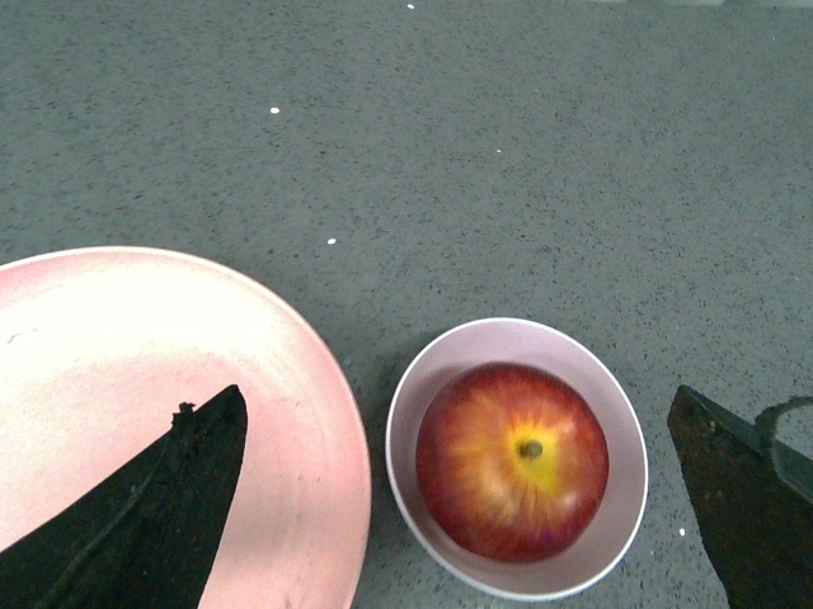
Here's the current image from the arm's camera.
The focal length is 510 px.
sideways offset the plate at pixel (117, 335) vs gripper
0.147 m left
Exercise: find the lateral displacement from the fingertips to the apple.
0.031 m right
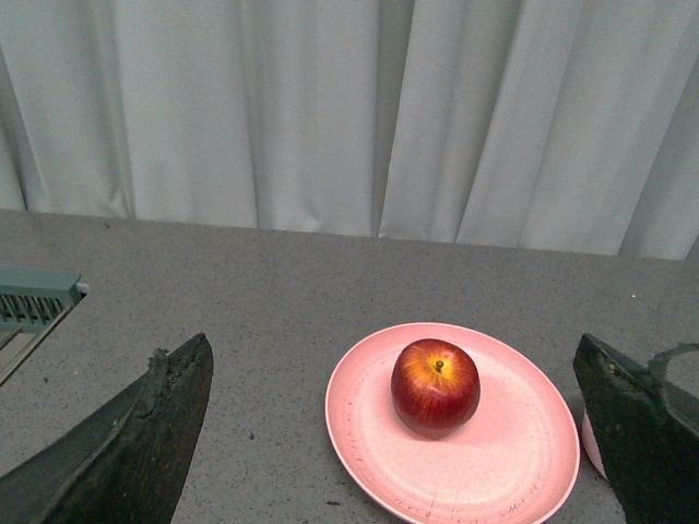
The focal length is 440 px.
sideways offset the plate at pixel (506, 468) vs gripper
0.126 m right
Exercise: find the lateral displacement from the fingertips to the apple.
0.062 m right
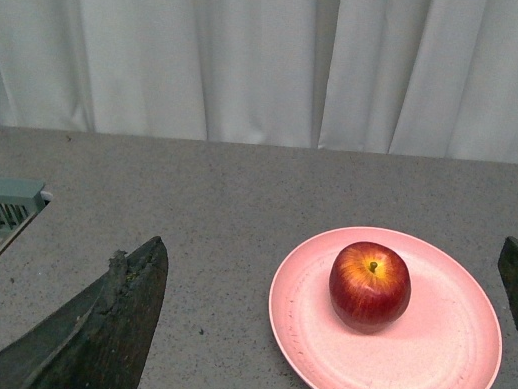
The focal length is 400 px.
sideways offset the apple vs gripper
0.061 m right
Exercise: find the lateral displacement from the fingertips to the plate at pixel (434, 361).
0.123 m right
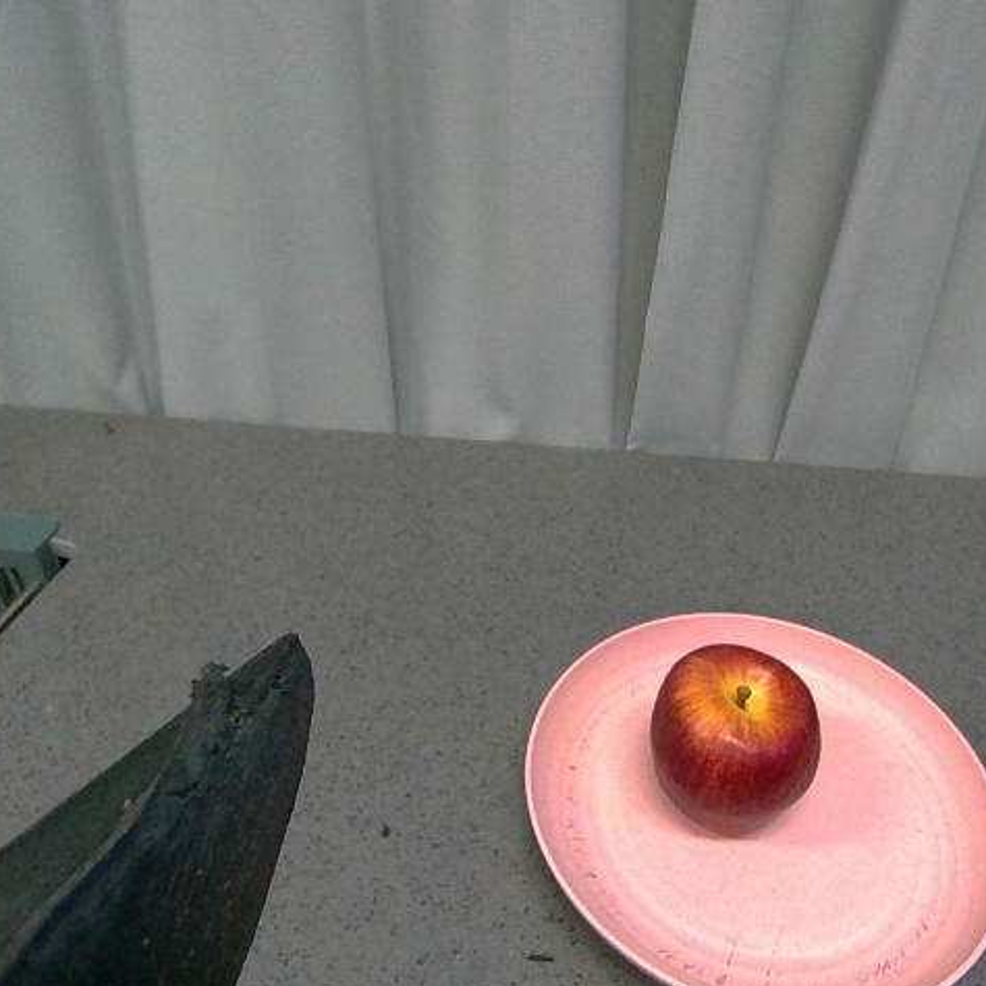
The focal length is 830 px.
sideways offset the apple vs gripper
0.062 m right
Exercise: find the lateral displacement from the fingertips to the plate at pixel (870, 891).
0.125 m right
